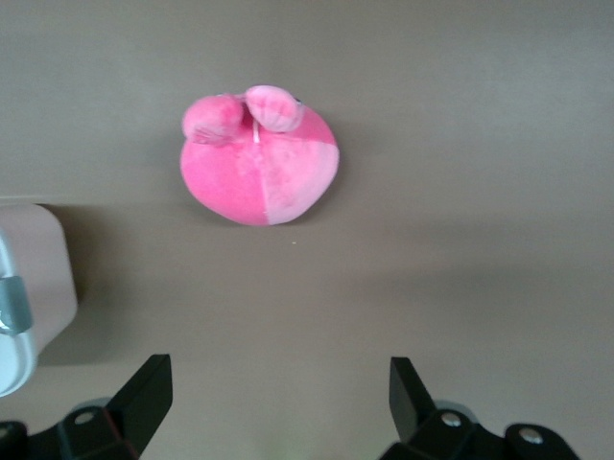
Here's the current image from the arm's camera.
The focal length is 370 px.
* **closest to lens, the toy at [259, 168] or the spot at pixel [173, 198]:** the toy at [259, 168]
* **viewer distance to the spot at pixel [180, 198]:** 53.4 centimeters
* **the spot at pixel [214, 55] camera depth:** 49.2 centimeters
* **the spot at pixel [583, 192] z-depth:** 53.9 centimeters
